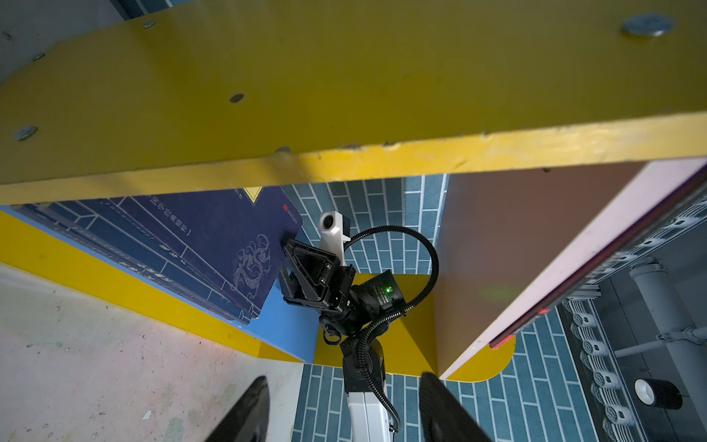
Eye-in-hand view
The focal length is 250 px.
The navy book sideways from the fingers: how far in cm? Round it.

left: 11 cm

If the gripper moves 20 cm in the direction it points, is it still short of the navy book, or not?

no

